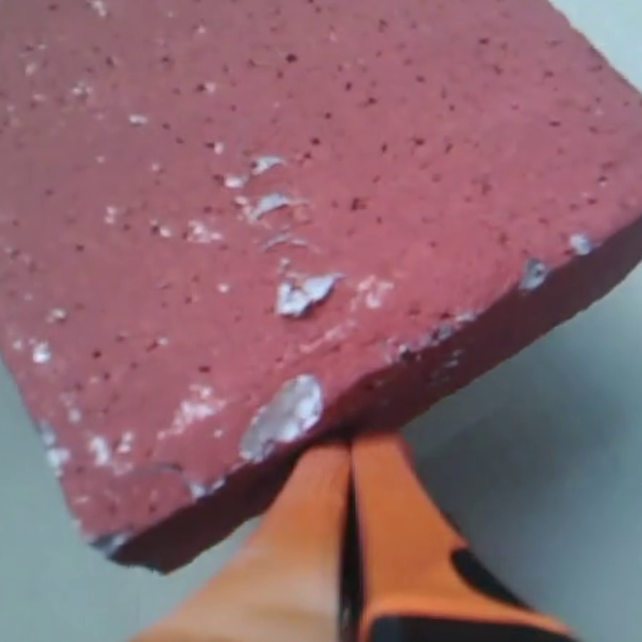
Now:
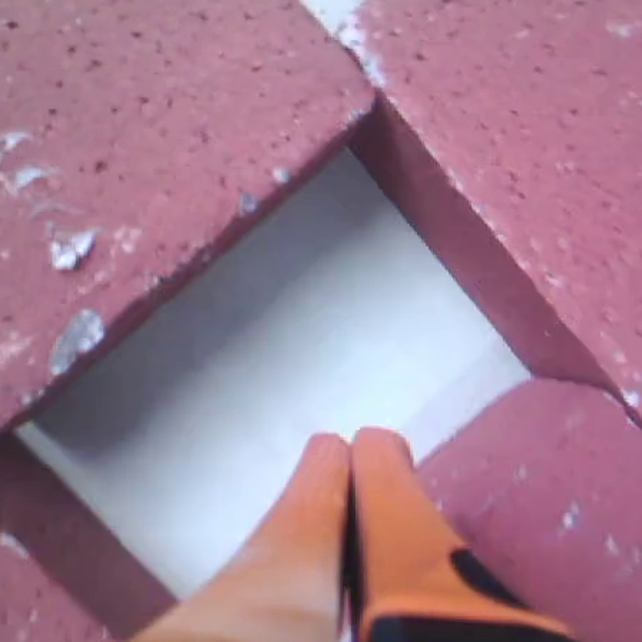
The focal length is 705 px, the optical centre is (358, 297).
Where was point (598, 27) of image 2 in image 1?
out of view
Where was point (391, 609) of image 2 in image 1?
on the gripper
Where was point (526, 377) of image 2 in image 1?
out of view
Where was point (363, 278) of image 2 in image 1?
out of view
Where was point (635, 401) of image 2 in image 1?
out of view
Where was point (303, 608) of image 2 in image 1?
on the gripper
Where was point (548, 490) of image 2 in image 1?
out of view
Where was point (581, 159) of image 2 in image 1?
out of view
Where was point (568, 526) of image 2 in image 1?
out of view
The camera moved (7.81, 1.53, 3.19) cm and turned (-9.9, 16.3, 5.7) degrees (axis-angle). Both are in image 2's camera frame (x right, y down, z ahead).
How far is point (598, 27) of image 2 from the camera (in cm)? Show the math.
In image 1: out of view, so can't triangulate
Depth ≈ 17.4 cm
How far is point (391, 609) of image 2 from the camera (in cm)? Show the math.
In image 1: it moves with the camera, so can't triangulate
Depth ≈ 6.8 cm
